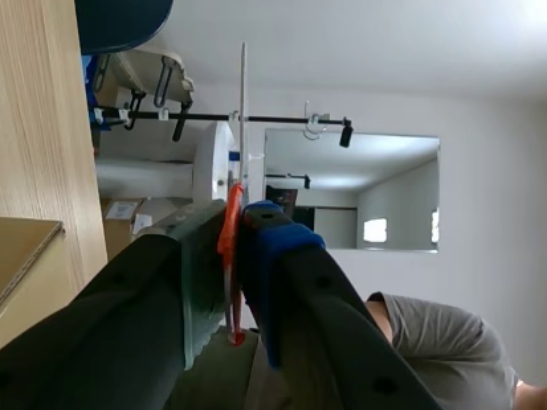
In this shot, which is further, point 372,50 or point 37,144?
point 372,50

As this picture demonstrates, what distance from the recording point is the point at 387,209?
2775mm

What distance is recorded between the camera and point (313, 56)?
6.874 ft

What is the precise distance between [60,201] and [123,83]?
1925 millimetres

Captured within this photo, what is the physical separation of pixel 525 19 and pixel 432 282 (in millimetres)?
1240

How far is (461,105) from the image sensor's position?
2.44 metres

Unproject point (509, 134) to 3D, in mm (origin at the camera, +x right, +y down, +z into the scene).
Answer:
(1123, -338, 2430)

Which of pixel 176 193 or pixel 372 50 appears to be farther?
pixel 176 193

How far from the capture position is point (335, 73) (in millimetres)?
2251

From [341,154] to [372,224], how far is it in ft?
1.43

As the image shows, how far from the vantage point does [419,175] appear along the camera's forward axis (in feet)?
8.50

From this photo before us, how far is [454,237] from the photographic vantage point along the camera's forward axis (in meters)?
2.43

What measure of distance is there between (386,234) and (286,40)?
1256 mm

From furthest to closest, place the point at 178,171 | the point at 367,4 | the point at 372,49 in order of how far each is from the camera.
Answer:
1. the point at 178,171
2. the point at 372,49
3. the point at 367,4

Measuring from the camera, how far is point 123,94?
7.641 ft

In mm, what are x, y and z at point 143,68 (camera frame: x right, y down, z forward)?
(-530, -561, 2123)

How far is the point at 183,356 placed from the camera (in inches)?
4.18

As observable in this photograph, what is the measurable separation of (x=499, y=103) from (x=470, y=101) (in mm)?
140

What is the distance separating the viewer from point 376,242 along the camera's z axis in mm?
2717

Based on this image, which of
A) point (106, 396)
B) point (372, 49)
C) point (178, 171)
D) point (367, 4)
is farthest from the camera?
point (178, 171)

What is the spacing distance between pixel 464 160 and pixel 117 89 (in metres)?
1.63

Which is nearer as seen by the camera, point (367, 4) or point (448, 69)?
point (367, 4)

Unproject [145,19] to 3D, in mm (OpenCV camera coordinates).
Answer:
(-134, -194, 539)
